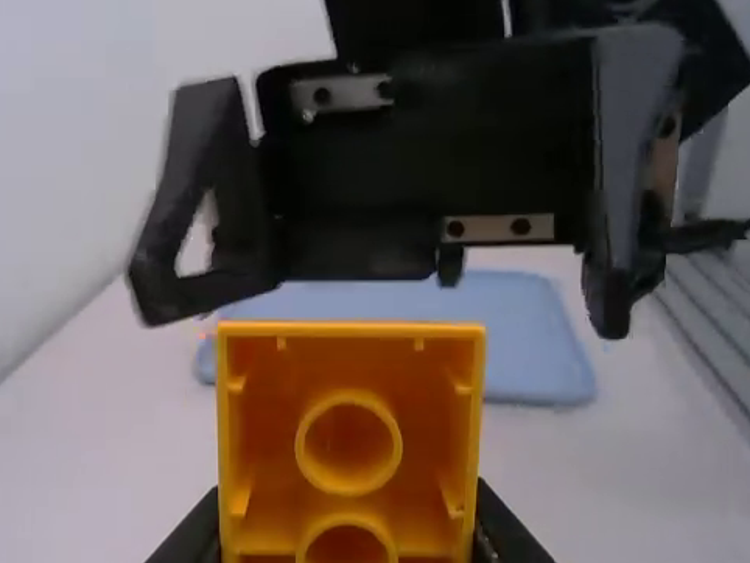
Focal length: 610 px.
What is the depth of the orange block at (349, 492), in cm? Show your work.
Physical span ≈ 3.3 cm
Endpoints: (220, 492), (475, 492)
Span in the image = 475 − 220 = 255 px
Depth = focal length × physical span ÷ span in the image = 610 × 3.3 ÷ 255 = 7.9 cm
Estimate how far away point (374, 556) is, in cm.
8.1
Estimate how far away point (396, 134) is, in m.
0.18
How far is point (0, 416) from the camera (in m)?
0.54
